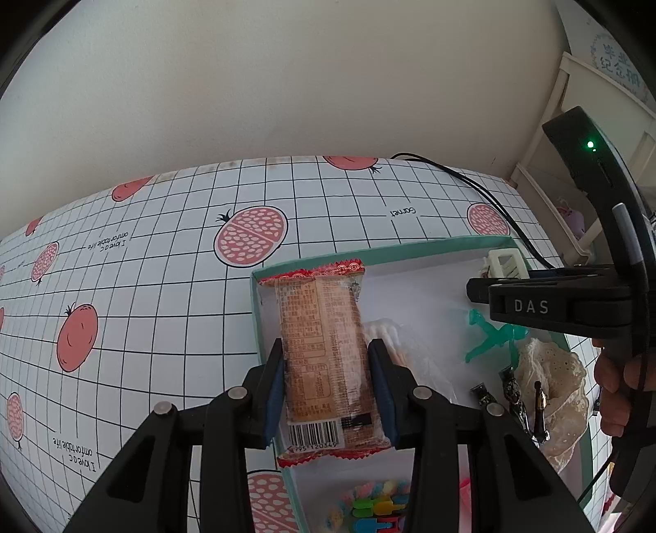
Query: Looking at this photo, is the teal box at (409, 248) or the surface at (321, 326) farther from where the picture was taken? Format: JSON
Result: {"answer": "teal box at (409, 248)"}
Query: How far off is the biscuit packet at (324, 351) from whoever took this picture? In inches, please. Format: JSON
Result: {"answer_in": 4.1}
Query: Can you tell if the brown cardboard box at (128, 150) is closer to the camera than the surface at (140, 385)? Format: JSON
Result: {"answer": null}
